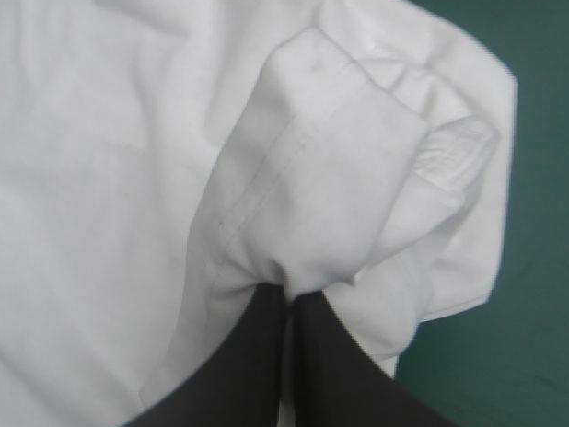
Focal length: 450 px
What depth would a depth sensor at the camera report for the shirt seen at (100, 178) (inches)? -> 9.3 in.
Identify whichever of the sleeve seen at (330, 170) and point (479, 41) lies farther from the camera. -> Point (479, 41).
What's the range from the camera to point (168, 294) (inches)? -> 8.7 in.
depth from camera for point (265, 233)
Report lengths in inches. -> 4.6 in.
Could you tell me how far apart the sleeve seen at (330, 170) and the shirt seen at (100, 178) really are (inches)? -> 6.4 in.
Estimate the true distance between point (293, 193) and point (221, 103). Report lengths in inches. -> 5.1 in.
